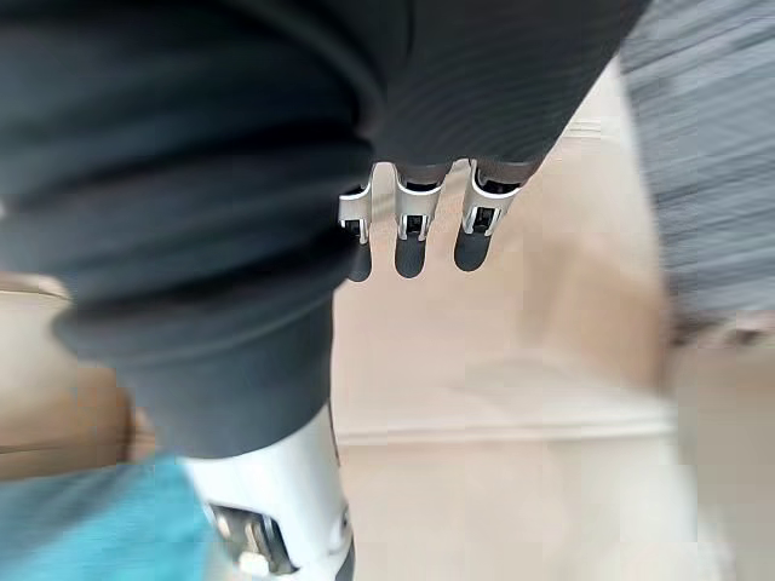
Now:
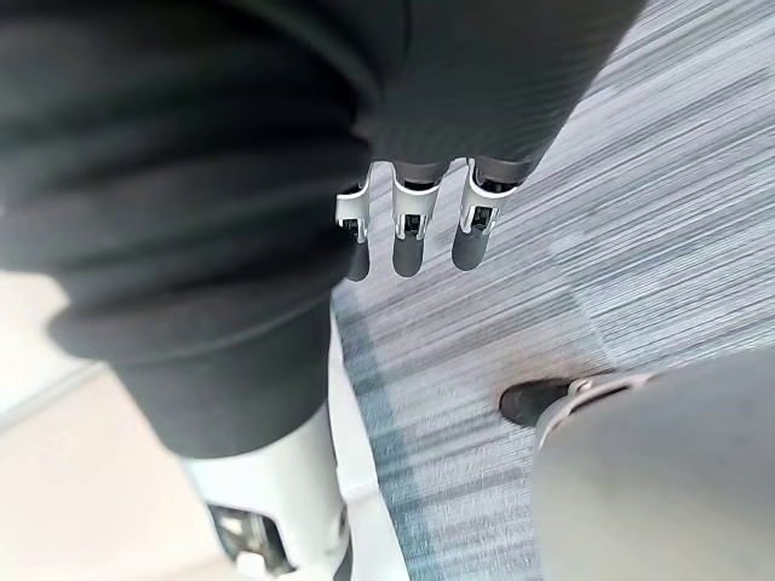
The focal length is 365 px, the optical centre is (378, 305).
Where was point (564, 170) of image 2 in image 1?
out of view
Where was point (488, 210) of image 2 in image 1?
on the gripper
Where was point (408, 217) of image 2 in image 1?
on the gripper
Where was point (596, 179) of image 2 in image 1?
out of view
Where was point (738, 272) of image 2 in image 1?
out of view
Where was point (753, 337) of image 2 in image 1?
out of view
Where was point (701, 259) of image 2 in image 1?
out of view
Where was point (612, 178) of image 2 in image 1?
out of view
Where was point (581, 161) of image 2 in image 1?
out of view
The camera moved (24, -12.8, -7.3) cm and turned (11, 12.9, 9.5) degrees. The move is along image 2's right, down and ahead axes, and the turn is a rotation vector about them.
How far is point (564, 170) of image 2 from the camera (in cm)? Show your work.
Same point in image 1: out of view, so can't triangulate
Depth ≈ 57.6 cm
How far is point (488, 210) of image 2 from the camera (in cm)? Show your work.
Same point in image 1: it moves with the camera, so can't triangulate
Depth ≈ 14.6 cm
